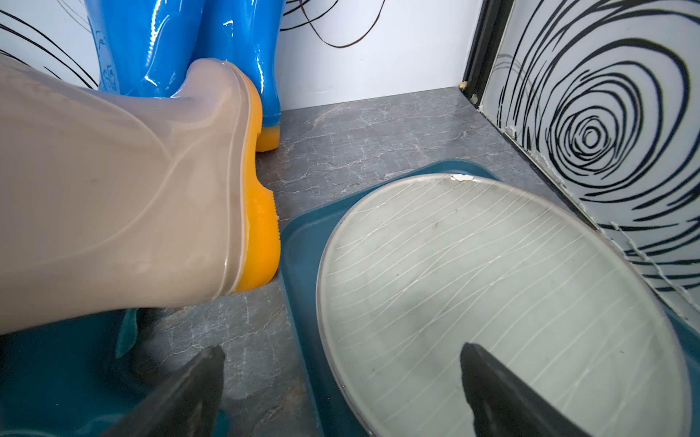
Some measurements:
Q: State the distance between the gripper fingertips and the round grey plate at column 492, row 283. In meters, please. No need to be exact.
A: 0.13m
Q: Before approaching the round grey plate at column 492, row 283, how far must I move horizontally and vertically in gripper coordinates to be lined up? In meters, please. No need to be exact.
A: 0.10m to the right; 0.03m down
